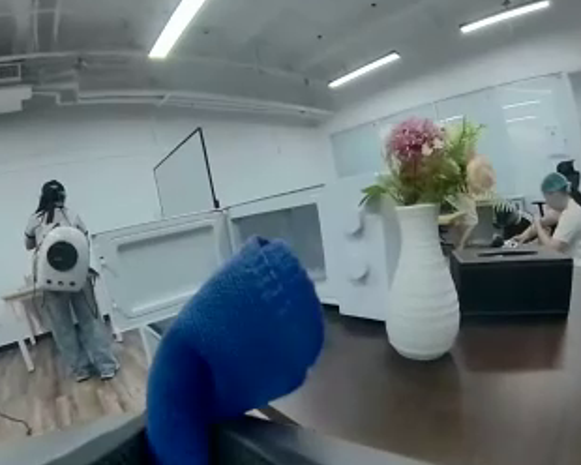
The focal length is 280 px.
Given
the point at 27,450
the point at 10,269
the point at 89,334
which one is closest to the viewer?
the point at 27,450

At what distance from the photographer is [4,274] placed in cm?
216.3

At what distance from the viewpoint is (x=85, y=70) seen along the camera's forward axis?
9.002 ft

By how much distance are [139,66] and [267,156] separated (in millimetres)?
2622

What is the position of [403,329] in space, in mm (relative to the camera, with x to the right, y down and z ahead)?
(163, 127, 396)

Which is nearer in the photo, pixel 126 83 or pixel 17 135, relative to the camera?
pixel 17 135

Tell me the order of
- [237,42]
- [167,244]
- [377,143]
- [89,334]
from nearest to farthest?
[167,244]
[89,334]
[237,42]
[377,143]

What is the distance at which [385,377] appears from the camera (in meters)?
0.361

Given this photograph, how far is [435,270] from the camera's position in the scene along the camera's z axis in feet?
1.272

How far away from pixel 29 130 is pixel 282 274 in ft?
13.828

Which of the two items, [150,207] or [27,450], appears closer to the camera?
[27,450]

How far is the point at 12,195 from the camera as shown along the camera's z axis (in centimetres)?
231.6

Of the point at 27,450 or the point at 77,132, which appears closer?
the point at 27,450

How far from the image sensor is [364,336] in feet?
1.597

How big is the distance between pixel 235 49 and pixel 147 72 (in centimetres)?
169.9

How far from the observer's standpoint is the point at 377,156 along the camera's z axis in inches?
225.36

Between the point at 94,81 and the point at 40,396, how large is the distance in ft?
11.944

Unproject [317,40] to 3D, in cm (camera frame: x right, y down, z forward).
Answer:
(66.1, -331.5, 477.9)

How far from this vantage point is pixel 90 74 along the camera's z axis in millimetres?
2809

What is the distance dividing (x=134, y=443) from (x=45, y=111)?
4326mm

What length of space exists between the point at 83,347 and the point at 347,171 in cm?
574.0

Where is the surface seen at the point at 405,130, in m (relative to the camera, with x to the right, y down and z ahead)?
(0.146, -0.125, 0.365)

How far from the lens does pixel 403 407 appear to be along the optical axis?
0.975 ft
